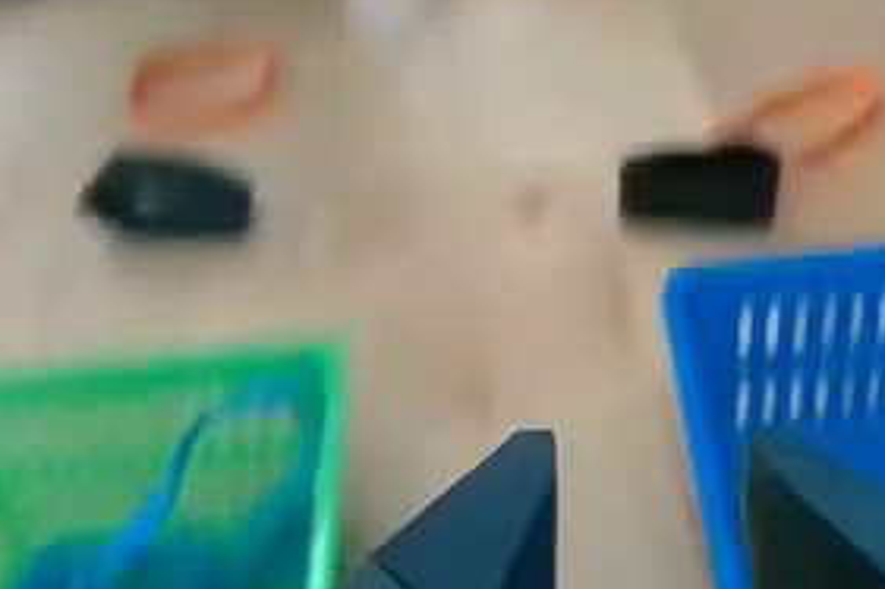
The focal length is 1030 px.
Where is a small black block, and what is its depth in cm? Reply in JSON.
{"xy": [688, 184], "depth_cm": 32.8}
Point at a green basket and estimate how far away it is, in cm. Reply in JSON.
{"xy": [7, 461], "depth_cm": 25.3}
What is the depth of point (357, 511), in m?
0.28
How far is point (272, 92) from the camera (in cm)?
41.2
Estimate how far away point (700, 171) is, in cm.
33.0
